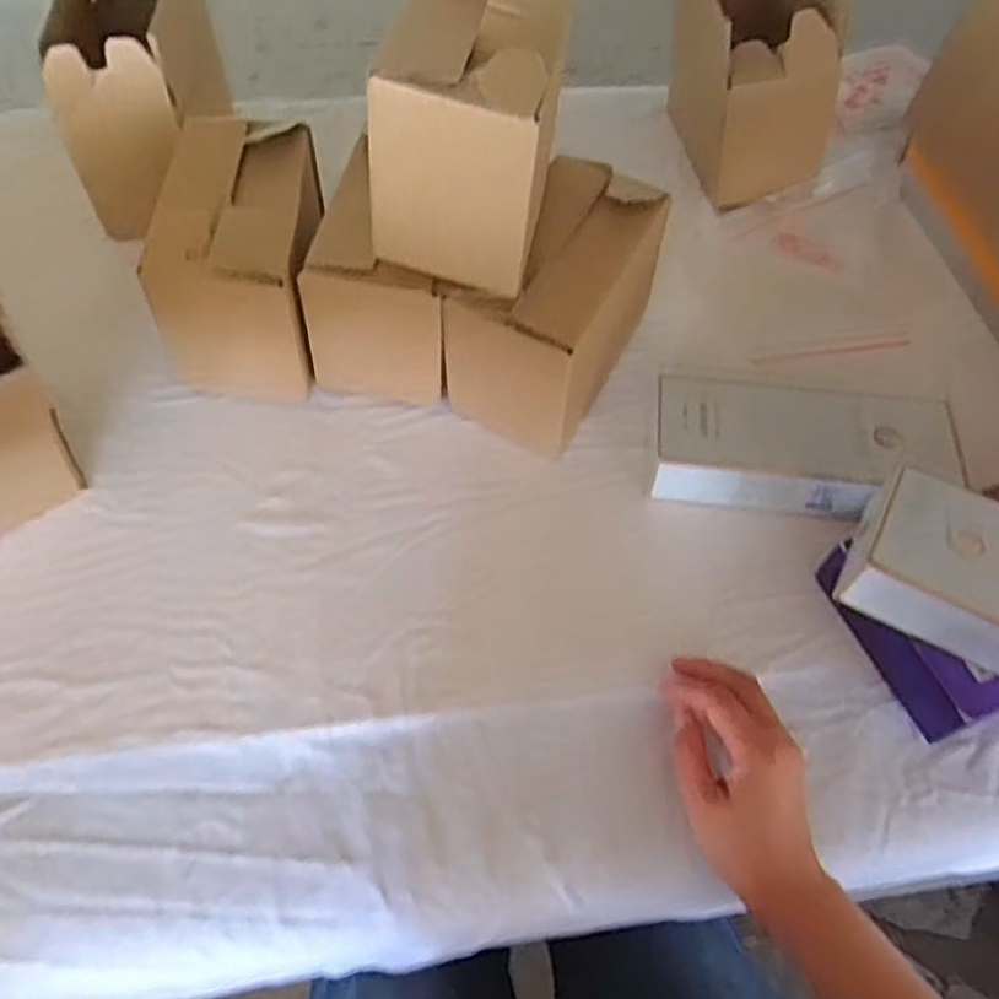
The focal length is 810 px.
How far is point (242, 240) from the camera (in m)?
0.568
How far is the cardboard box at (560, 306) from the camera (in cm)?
60.5
